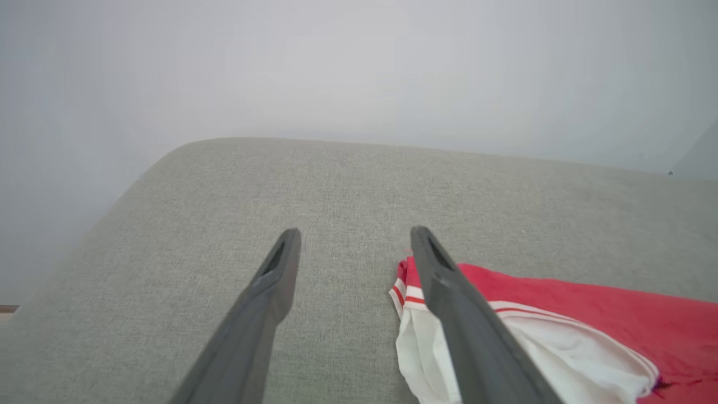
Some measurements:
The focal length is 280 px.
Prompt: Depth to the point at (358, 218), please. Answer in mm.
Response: That's 282mm.

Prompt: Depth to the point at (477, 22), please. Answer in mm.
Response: That's 444mm.

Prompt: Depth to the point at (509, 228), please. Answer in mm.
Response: That's 278mm.

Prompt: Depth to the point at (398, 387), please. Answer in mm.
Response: That's 173mm.

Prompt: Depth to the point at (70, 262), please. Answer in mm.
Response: That's 245mm.

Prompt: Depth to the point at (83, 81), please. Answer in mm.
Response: That's 502mm.

